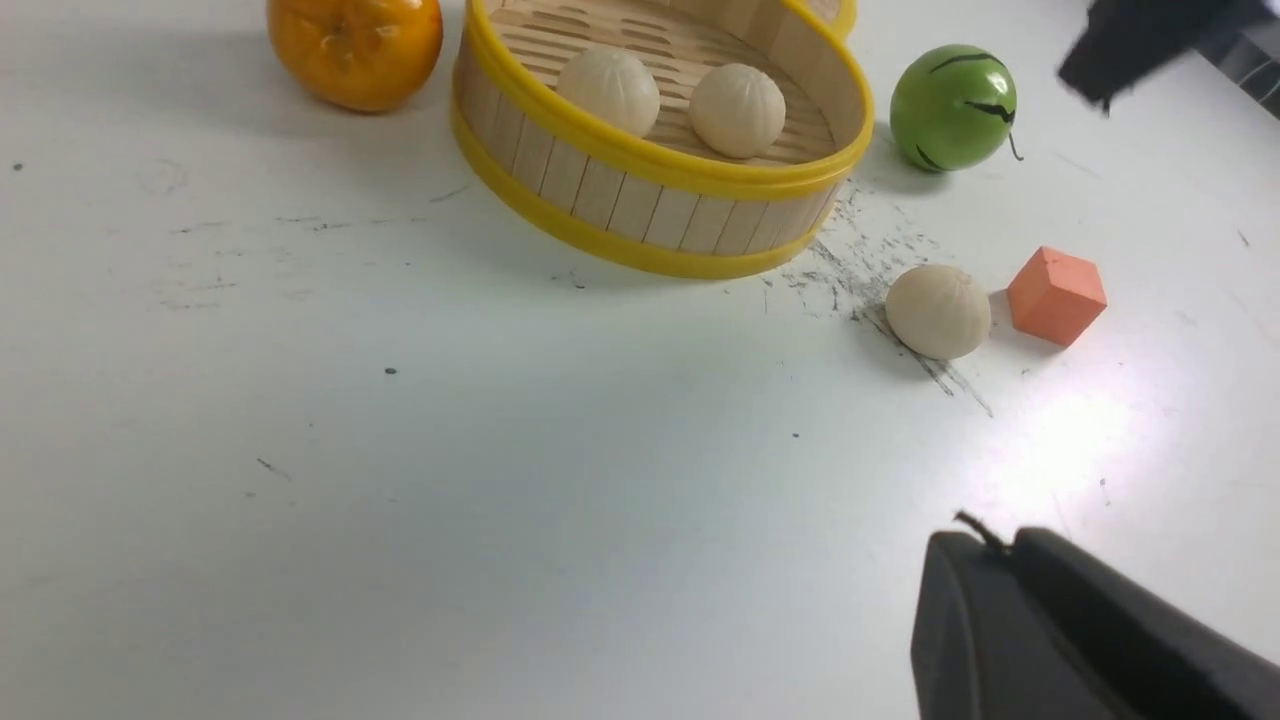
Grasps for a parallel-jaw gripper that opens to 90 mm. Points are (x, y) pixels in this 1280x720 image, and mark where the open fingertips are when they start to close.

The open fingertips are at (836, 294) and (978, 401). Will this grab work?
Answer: No

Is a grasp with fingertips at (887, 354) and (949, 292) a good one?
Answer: Yes

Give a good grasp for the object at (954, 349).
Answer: [[860, 275], [996, 378]]

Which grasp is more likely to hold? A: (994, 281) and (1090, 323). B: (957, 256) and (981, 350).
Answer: A

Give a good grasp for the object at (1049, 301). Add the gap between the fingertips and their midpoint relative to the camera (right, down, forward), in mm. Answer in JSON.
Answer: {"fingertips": [[998, 272], [1090, 345]], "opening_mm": 65, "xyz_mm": [228, -36, 518]}

